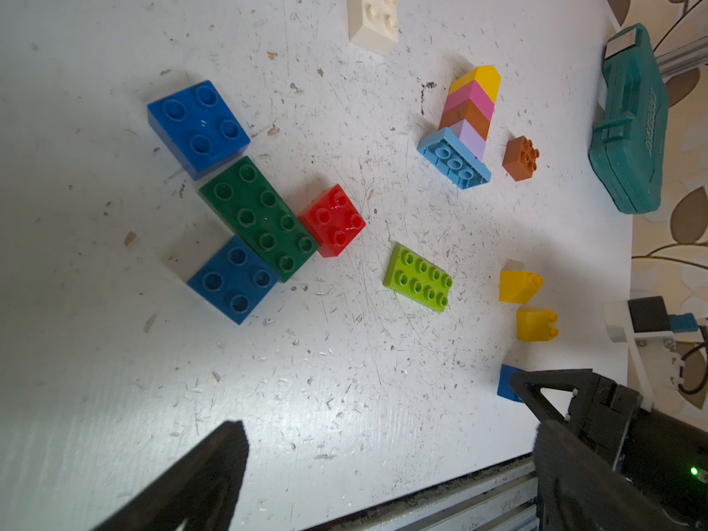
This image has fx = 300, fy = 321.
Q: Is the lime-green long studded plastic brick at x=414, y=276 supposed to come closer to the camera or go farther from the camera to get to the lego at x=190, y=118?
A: Closer.
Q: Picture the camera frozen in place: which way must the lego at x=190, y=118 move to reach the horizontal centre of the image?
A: Right.
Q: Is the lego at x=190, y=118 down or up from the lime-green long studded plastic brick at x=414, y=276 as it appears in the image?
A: Up.
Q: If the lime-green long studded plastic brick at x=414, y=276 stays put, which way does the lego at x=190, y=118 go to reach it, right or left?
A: Right.
